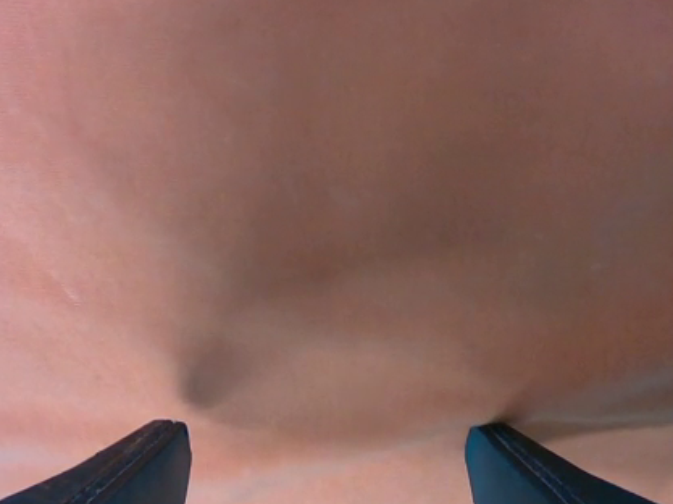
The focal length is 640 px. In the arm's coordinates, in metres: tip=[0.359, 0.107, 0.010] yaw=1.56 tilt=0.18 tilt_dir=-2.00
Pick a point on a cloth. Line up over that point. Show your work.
Cloth: at (341, 214)
Going straight down, the gripper lands at: (318, 418)
Error right in the image ≈ 0.003 m
Error up in the image ≈ 0.056 m
Image right, in the arm's axes = (cos(yaw), sin(yaw)) = (cos(1.56), sin(1.56)) = (0.011, 1.000)
Image up, in the arm's axes = (-sin(yaw), cos(yaw)) = (-1.000, 0.011)
Move = error right * image right + error up * image up = 0.003 * (0.011, 1.000) + 0.056 * (-1.000, 0.011) = (-0.056, 0.004) m
Goal = tip + move = (0.359, 0.107) + (-0.056, 0.004) = (0.303, 0.111) m
Length of the move = sqrt((-0.056)^2 + 0.004^2) = 0.056 m
Lined up before moving (within 0.02 m)? 0.056 >= 0.02, so no
